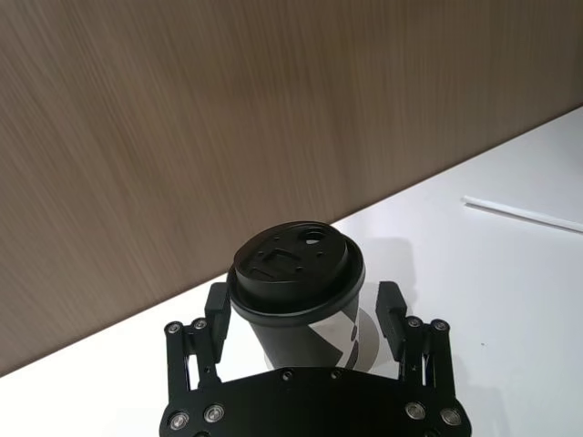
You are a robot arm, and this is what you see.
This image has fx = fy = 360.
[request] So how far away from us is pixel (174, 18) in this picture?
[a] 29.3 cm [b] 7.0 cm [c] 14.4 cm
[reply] a
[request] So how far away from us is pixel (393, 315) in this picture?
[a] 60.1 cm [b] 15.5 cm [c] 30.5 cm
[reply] b
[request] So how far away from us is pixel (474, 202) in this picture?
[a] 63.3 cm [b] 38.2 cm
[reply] b
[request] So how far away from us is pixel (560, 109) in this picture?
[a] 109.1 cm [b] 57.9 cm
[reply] b
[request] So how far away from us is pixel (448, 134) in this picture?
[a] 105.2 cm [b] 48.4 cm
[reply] b
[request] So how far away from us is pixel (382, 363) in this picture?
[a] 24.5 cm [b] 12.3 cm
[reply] a
